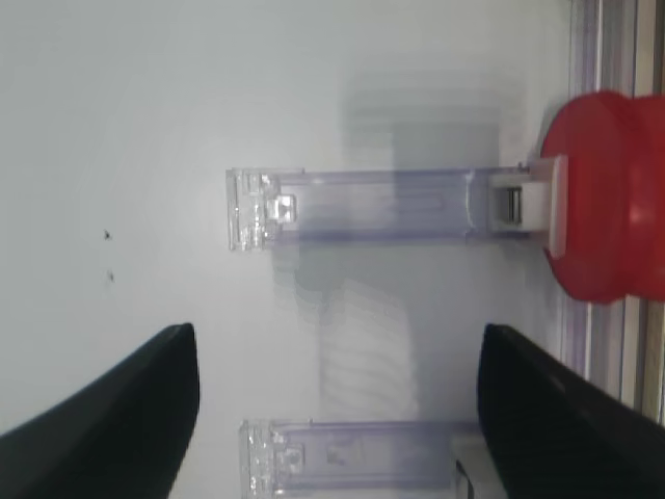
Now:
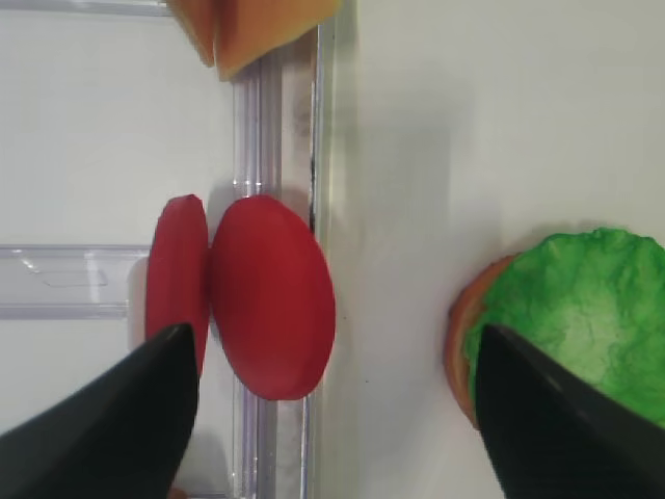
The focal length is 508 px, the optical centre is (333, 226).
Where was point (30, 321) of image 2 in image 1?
[371, 246]
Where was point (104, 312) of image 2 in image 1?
[439, 236]
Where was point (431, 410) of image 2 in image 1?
out of view
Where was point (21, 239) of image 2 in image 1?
[365, 168]
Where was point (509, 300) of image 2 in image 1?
out of view
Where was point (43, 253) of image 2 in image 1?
[384, 180]
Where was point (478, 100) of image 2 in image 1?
out of view
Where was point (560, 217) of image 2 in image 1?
out of view
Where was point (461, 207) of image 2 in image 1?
out of view
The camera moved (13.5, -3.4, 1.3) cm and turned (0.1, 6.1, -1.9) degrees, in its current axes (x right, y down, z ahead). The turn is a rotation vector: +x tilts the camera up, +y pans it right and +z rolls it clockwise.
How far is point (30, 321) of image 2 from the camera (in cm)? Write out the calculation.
In image 1: (371, 246)
Lens distortion: small
With the camera's turn undone = (371, 246) rotated by (-0.1, -6.1, 1.9) degrees = (316, 247)
Disparity in x = 316 - 30 = 286 px
Pixels from centre = 316 - 333 = -17 px
Depth = (focal length × move right - pixels from centre × move ahead) / disparity = (508 × 13.5 - (-17) × 1.3) / 286 = (6858 - (-22.1)) / 286 = 6880.1 / 286 = 24.1 cm
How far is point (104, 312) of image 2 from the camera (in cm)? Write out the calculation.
In image 1: (439, 236)
Lens distortion: small
With the camera's turn undone = (439, 236) rotated by (-0.1, -6.1, 1.9) degrees = (383, 239)
Disparity in x = 383 - 104 = 279 px
Pixels from centre = 383 - 333 = 50 px
Depth = (focal length × move right - pixels from centre × move ahead) / disparity = (508 × 13.5 - 50 × 1.3) / 279 = (6858 - 65) / 279 = 6793 / 279 = 24.3 cm
